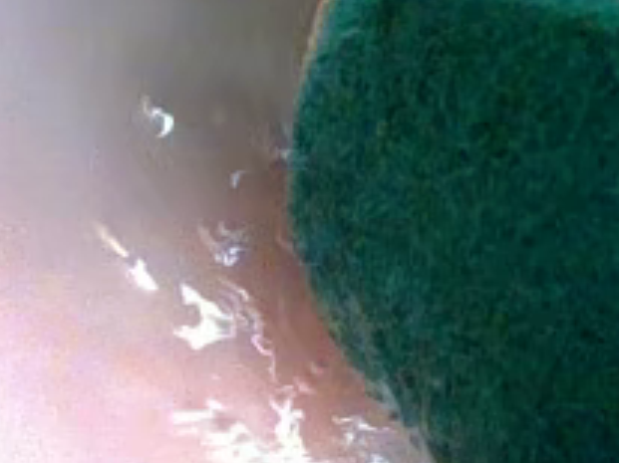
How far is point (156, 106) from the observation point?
95 mm

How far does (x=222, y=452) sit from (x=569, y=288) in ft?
0.182

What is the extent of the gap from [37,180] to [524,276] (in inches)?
2.27

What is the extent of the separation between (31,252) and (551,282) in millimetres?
62

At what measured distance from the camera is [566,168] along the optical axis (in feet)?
0.210

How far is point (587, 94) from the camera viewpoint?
0.063m

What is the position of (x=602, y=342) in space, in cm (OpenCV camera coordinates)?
(2.0, 0.8, 6.6)

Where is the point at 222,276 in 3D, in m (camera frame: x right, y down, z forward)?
(-0.008, 0.004, 0.100)

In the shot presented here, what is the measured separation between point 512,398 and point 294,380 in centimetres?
3.8

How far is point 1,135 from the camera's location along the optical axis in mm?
106

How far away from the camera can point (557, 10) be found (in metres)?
0.062

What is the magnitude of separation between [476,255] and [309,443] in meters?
0.045

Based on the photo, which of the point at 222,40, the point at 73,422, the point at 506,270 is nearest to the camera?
the point at 506,270

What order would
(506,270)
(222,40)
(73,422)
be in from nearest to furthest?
(506,270) < (222,40) < (73,422)

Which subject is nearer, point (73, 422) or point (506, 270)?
point (506, 270)

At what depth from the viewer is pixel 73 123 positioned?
0.333 ft

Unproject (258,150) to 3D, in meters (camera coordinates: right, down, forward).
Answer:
(-0.004, -0.007, 0.093)

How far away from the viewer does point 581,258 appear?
0.065m

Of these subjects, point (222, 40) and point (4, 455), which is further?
point (4, 455)

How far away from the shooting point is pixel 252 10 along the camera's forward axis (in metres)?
0.088

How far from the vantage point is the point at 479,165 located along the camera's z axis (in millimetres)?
66
